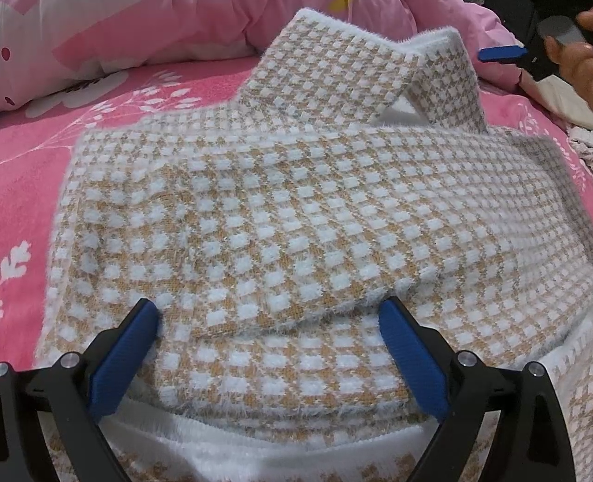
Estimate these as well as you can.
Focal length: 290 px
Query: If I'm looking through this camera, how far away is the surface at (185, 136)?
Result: 16.1cm.
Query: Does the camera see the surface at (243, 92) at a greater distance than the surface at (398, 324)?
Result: Yes.
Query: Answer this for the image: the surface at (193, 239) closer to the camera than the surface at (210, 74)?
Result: Yes.
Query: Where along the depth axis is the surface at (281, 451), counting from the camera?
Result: 8.1cm.
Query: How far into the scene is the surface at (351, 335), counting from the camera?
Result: 10.3cm.
